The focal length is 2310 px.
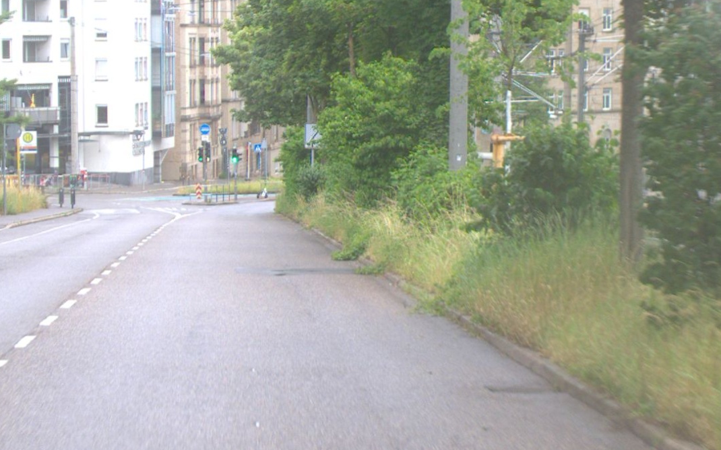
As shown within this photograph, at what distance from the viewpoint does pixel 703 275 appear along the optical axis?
15.1 m

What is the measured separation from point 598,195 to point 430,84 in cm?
1614

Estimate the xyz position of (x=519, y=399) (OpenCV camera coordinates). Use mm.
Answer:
(1085, 1193, 15913)

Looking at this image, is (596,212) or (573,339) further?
(596,212)

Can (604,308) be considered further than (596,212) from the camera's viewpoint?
No

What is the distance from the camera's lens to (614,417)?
15.0m

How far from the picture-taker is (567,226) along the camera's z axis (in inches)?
955

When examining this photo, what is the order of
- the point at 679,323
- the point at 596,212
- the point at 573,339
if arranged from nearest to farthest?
the point at 679,323 < the point at 573,339 < the point at 596,212

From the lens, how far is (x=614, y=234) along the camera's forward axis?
2298 centimetres

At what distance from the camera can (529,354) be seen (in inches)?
779

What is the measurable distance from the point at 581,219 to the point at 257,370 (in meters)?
7.33

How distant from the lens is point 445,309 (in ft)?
85.2

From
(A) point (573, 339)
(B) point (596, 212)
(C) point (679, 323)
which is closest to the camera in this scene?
(C) point (679, 323)

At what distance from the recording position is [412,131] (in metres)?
45.1

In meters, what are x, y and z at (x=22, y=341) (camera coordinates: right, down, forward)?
(-2.95, 1.01, 20.07)

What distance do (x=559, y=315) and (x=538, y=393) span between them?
2.99 m

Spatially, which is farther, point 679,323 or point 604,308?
point 604,308

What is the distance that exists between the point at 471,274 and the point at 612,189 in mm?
2955

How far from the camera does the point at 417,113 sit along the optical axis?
44849 mm

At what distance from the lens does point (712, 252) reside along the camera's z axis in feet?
51.5

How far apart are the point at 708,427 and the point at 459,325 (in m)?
10.3

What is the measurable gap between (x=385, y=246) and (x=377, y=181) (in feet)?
36.4

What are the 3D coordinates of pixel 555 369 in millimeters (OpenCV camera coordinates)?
(1522, 1122, 18126)
